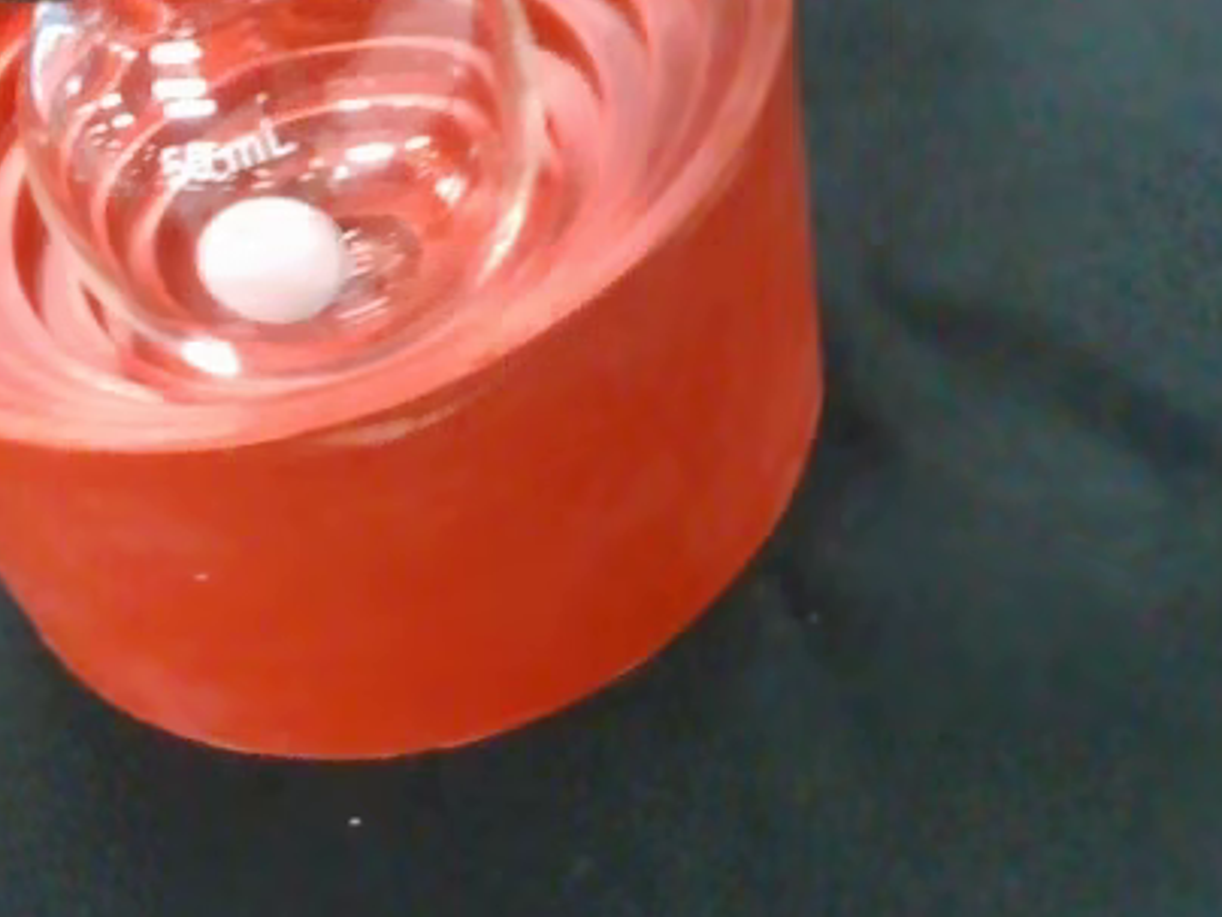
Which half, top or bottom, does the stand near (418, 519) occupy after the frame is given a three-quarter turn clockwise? Bottom.
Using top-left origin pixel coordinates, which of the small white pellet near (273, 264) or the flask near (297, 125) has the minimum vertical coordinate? The flask.
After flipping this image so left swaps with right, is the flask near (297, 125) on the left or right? Right.
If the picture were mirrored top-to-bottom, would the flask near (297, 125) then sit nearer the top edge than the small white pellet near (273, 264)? No.
